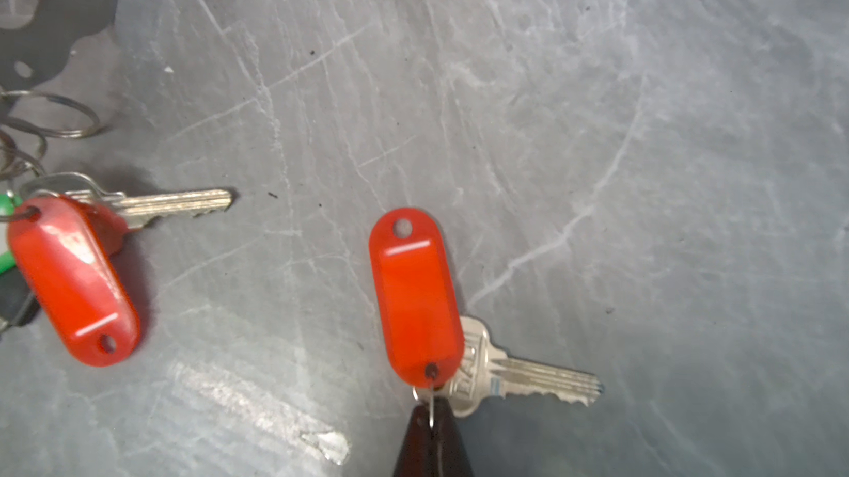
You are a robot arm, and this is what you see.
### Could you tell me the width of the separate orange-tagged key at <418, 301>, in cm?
2.2 centimetres

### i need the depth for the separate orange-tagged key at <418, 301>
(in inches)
3.9 inches

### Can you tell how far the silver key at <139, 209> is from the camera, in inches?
4.1 inches

